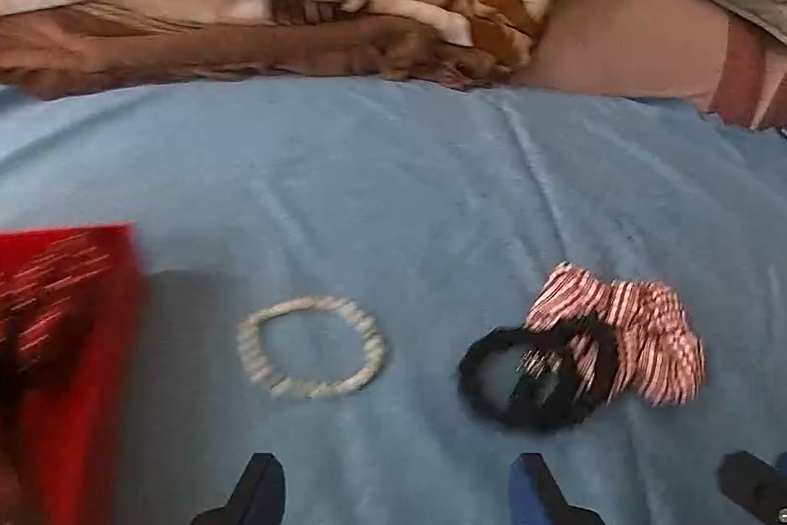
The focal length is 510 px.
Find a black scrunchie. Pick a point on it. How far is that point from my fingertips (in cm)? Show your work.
Where the fingertips would meet: pixel (397, 464), depth: about 13.1 cm
Black scrunchie: pixel (570, 403), depth: about 20.9 cm
Forward = object depth - fingertip depth = 20.9 - 13.1 = 7.8 cm
Right of the fingertips: about 7.4 cm
Down from the fingertips: about -0.4 cm
Distance = sqrt(forward^2 + right^2 + down^2) = sqrt(7.8^2 + 7.4^2 + (-0.4)^2) = 10.8 cm
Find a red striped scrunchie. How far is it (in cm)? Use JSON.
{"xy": [662, 362], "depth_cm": 22.1}
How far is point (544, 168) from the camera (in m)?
0.342
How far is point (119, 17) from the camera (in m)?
0.319
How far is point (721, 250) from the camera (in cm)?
31.9
